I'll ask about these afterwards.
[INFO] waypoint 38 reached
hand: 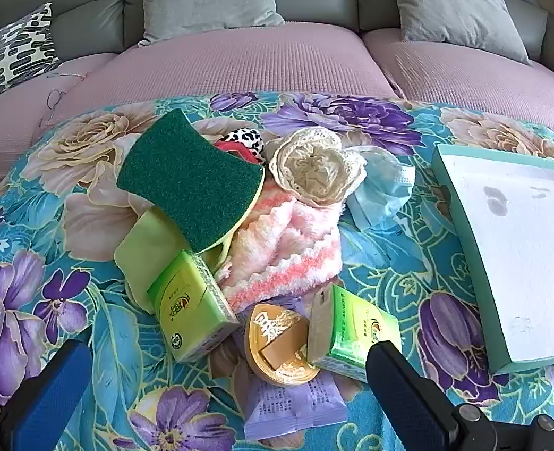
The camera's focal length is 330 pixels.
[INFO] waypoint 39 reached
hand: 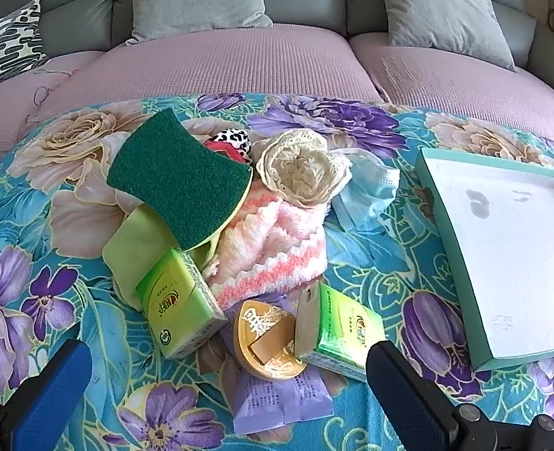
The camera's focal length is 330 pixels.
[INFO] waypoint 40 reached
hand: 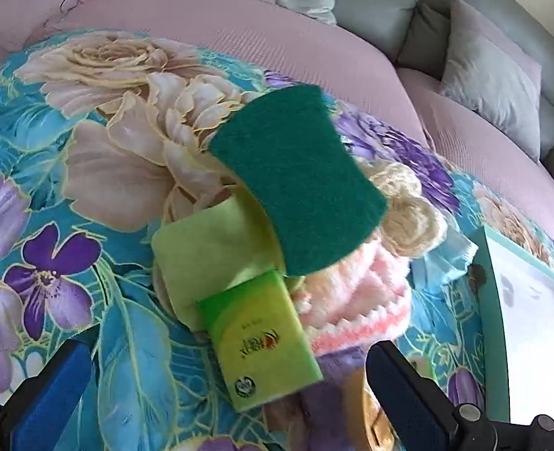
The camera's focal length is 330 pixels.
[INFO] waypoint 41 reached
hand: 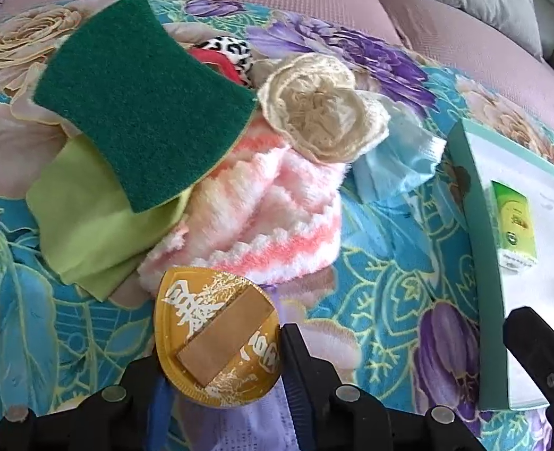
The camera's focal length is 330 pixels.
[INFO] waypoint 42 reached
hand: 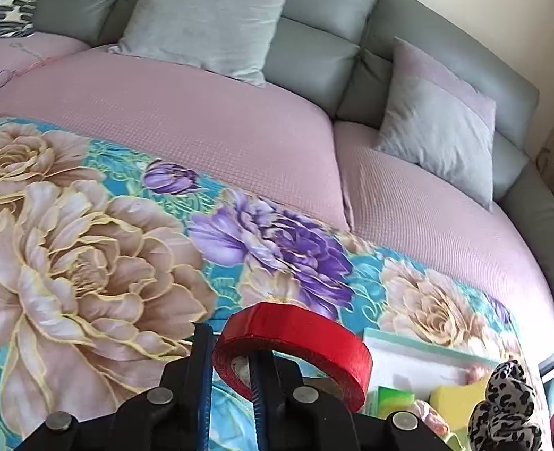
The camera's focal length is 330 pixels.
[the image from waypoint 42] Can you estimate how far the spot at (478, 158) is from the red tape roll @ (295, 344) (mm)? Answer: 912
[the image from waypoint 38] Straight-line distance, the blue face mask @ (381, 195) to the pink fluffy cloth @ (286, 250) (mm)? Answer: 97
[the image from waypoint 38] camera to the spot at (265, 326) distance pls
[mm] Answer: 171
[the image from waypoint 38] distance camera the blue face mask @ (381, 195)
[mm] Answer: 263
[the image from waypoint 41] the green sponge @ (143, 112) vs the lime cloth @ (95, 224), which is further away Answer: lime cloth
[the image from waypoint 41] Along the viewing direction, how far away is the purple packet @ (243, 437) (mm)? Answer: 113
